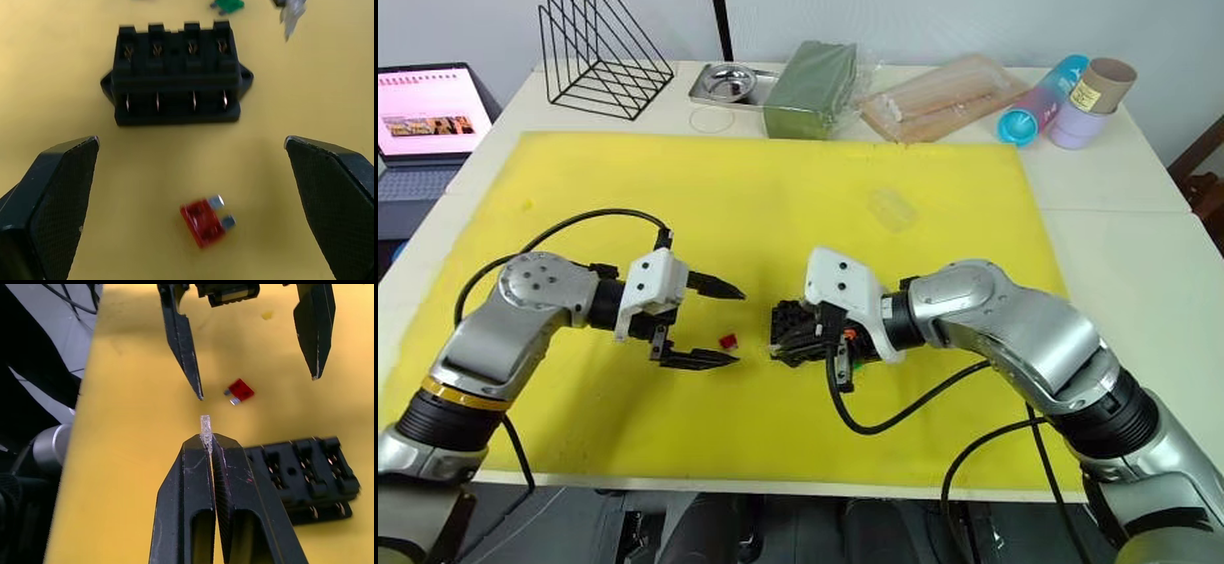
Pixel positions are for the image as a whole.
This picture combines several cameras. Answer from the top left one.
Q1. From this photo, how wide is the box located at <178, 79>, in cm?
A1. Approx. 4.8 centimeters.

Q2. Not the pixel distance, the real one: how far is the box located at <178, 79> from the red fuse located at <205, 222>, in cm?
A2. Approx. 6.3 centimeters.

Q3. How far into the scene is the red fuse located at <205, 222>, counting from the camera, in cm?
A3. Approx. 11.1 centimeters.

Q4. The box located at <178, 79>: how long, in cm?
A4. Approx. 7.8 centimeters.

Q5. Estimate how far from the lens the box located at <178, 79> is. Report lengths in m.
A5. Approx. 0.131 meters.

